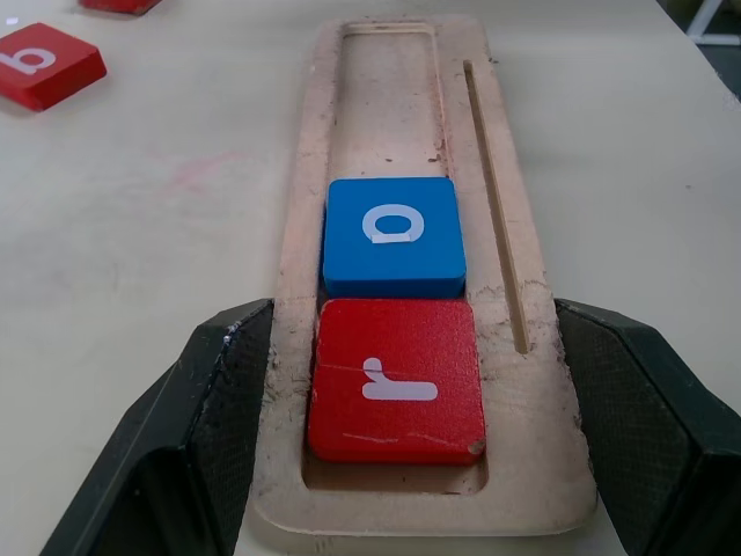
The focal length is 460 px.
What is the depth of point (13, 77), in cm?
13.7
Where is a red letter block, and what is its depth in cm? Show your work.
Position in the image: (397, 382)
Edges: (312, 380), (479, 382)
Span in the image = √((479 − 312)² + (382 − 380)²) = 167 px
Actual span ≈ 3.1 cm
Distance = focal length × actual span ÷ span in the image = 460 × 3.1 ÷ 167 = 8.5 cm
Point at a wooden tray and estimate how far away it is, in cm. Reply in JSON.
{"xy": [402, 101], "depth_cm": 14.3}
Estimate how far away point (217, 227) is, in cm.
11.3
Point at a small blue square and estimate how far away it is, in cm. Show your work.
Position in the image: (391, 232)
Edges: (324, 238), (461, 238)
Span in the image = 461 − 324 = 137 px
Actual span ≈ 3.1 cm
Distance = focal length × actual span ÷ span in the image = 460 × 3.1 ÷ 137 = 10.4 cm
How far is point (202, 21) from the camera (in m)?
0.172
